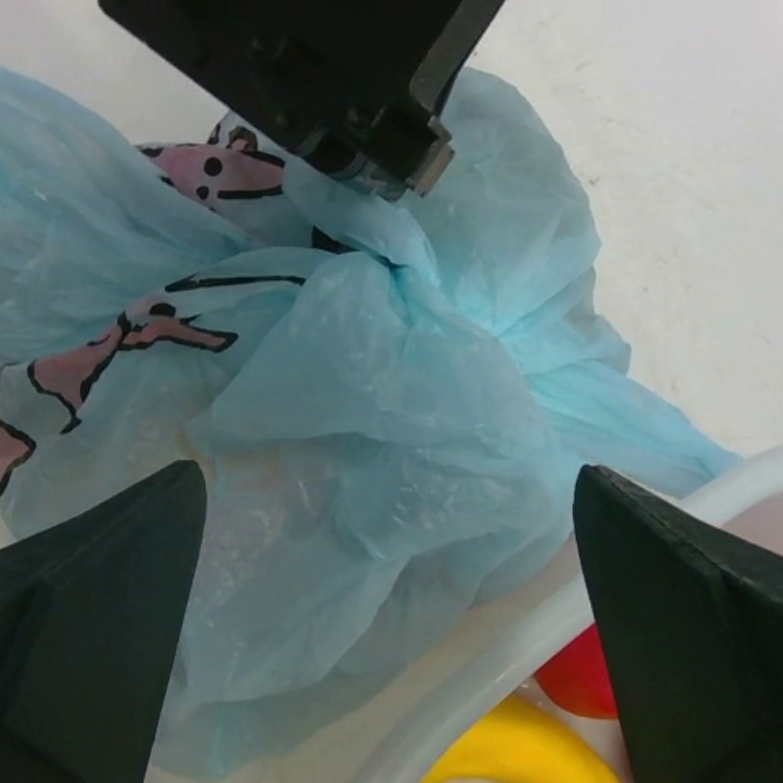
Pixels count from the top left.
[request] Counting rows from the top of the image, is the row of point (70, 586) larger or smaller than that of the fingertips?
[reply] larger
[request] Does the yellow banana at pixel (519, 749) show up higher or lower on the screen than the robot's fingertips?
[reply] lower
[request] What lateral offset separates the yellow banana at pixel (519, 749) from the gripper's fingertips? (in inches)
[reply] right 2.0 in
